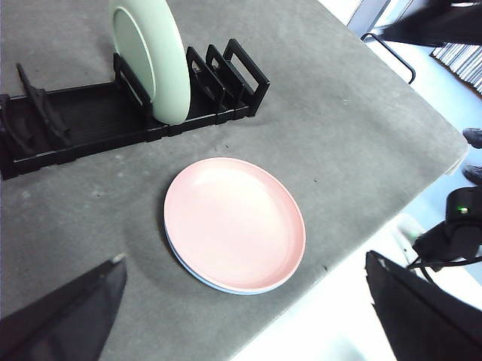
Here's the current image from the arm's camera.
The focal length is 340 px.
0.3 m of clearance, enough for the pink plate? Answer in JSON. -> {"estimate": true}
